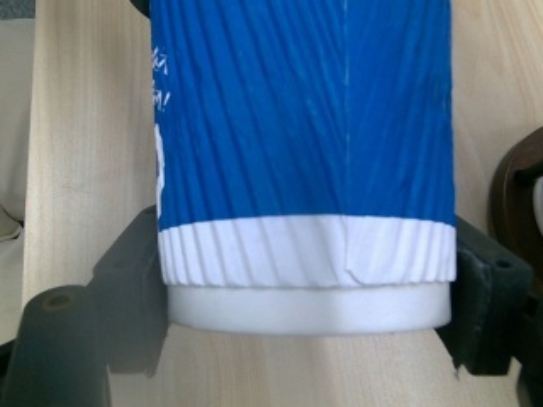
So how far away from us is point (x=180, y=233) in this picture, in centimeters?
roughly 6.5 cm
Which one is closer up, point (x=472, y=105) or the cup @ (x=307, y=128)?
the cup @ (x=307, y=128)
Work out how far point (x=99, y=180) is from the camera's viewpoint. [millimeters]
roughly 182 mm
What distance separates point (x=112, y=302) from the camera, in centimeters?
roughly 6.6 cm
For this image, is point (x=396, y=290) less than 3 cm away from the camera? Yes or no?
no
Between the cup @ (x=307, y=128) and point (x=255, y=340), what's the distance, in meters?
roughly 0.129 m
